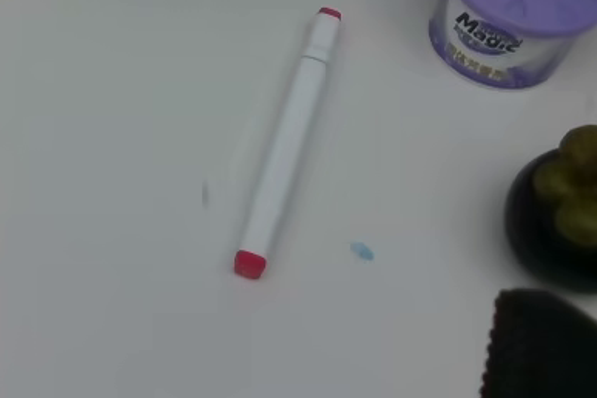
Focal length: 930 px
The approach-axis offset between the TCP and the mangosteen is 0.311 meters.
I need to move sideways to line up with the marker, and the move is 0.072 meters to the right.
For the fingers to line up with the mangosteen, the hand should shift 0.210 meters to the right.
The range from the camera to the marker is 0.546 meters.
